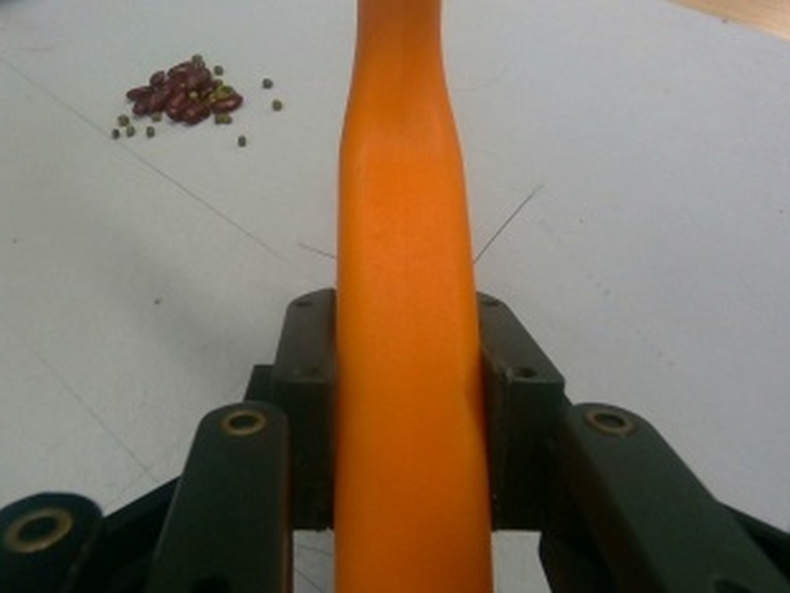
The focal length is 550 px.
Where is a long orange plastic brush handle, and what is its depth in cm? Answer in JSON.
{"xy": [413, 495], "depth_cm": 7.6}
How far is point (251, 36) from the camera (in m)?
0.319
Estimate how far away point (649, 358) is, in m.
0.200
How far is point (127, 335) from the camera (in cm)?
20.9
